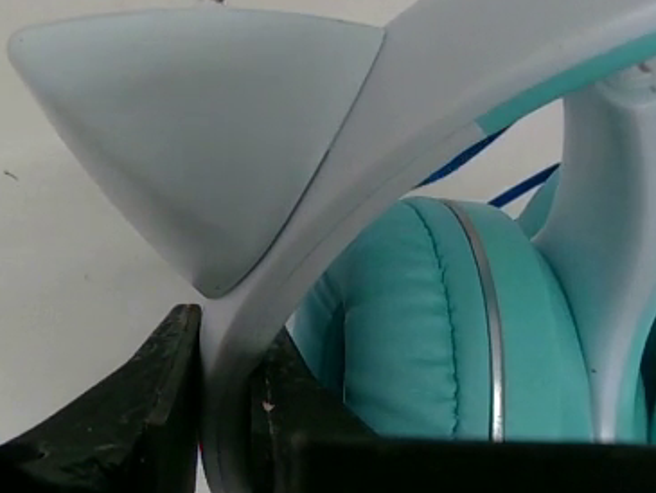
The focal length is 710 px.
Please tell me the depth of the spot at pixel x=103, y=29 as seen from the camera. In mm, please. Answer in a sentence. Looking through the camera, the spot at pixel x=103, y=29 is about 93 mm away.
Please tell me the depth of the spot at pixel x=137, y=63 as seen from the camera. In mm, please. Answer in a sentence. Looking through the camera, the spot at pixel x=137, y=63 is about 93 mm away.
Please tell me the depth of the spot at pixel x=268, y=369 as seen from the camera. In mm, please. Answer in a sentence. Looking through the camera, the spot at pixel x=268, y=369 is about 107 mm away.
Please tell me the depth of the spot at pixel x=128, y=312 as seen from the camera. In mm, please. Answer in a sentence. Looking through the camera, the spot at pixel x=128, y=312 is about 330 mm away.
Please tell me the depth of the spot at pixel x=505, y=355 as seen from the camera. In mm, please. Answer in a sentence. Looking through the camera, the spot at pixel x=505, y=355 is about 104 mm away.
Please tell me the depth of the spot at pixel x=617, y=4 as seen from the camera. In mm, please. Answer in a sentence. Looking through the camera, the spot at pixel x=617, y=4 is about 77 mm away.
